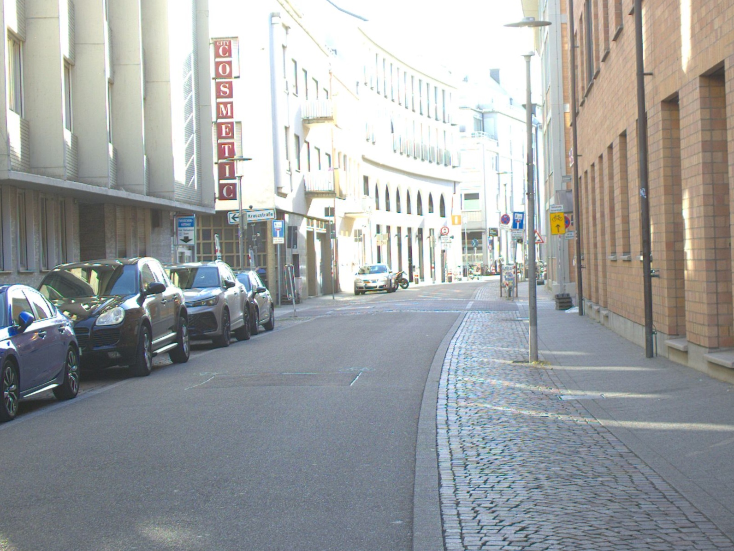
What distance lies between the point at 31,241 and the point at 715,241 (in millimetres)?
13870

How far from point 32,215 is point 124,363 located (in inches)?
285

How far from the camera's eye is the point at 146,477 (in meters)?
10.8

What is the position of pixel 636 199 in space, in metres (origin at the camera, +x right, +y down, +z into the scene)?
(4.64, -1.31, 27.22)

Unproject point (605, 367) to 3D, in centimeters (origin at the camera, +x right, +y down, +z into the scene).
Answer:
(314, 119, 2075)

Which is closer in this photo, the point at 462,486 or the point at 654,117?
the point at 462,486

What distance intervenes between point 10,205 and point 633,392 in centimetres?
1396

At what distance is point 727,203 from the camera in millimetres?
18254

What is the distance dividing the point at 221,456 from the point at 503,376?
8214mm

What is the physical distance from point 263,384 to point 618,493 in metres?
9.76

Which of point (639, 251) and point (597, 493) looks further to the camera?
point (639, 251)

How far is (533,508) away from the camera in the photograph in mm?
9372

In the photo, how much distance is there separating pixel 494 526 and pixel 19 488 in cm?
354

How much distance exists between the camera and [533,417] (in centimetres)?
1490

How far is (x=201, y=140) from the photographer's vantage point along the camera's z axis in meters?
44.5

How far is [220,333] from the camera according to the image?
29196 millimetres

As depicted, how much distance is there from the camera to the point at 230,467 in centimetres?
1151

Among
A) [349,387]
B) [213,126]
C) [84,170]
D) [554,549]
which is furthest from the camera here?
[213,126]

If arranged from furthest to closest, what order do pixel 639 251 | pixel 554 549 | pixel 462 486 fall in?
pixel 639 251, pixel 462 486, pixel 554 549

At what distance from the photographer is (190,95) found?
43059 millimetres

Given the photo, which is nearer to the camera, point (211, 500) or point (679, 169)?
point (211, 500)

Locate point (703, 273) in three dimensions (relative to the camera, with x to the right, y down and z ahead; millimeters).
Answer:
(4143, -23, 19418)

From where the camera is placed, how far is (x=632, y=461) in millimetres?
11531
